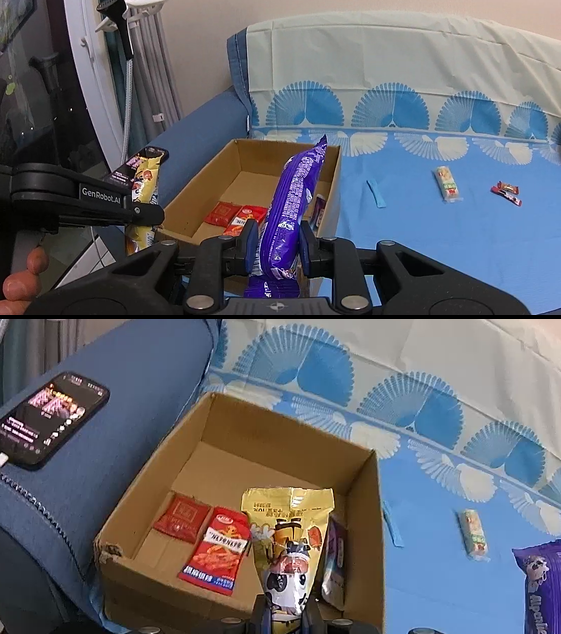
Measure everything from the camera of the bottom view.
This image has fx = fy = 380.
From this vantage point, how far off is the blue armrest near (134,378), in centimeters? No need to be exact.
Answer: 47 cm
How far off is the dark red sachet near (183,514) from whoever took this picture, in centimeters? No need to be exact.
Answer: 47 cm
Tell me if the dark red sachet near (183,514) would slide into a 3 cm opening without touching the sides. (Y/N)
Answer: N
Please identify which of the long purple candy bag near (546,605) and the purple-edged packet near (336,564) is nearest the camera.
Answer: the long purple candy bag
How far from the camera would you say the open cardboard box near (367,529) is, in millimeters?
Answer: 482 mm
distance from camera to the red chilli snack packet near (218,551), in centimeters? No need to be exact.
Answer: 45 cm
